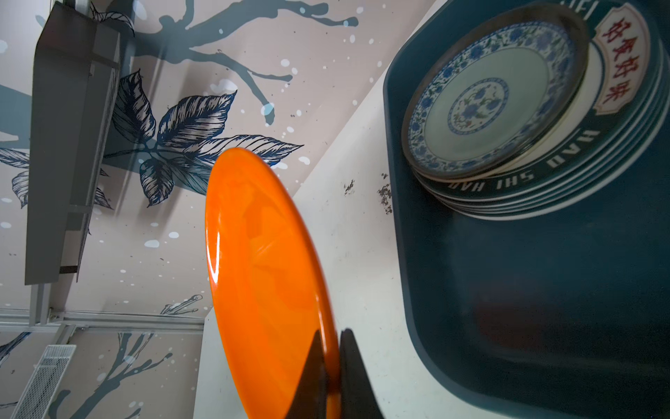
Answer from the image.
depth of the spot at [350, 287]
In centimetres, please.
The depth is 35.3 centimetres.
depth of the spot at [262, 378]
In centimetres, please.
The depth is 15.0 centimetres.
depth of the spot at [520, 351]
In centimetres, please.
The depth is 18.7 centimetres.
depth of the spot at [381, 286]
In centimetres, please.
The depth is 31.1 centimetres.
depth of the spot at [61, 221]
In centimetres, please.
The depth is 33.1 centimetres.
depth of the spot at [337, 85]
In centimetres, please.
The depth is 46.6 centimetres.
